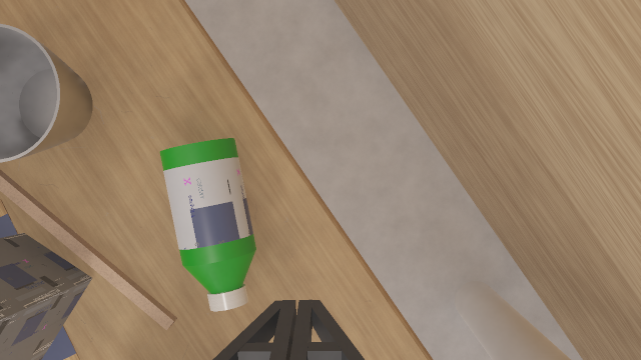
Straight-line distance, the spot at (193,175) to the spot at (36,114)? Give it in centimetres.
16.6
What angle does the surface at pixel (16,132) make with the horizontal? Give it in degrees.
77
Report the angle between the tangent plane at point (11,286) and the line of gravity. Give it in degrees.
0
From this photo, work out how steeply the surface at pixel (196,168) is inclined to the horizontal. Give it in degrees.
7
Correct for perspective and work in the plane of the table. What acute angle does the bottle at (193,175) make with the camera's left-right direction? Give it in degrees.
79
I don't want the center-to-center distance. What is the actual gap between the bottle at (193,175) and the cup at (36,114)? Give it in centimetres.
6.7
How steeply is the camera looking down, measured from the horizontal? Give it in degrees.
86
